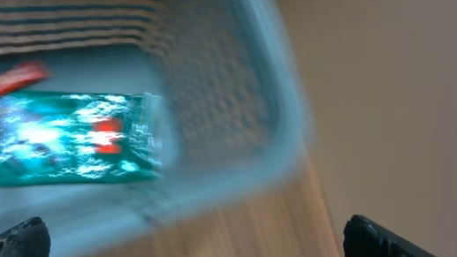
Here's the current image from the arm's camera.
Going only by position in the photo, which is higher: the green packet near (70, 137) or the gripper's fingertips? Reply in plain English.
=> The green packet near (70, 137) is higher in the photo.
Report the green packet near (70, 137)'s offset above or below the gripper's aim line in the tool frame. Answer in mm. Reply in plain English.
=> The gripper's vertical error to the green packet near (70, 137), expressed in its own frame, is 119 mm down.
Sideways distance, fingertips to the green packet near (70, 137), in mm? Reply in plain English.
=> The lateral shift required before the jaws line up with the green packet near (70, 137) is 187 mm left.
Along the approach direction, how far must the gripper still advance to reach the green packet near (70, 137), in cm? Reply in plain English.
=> Moving straight along its axis, the tool tip reaches the level of the green packet near (70, 137) after 30.2 cm.
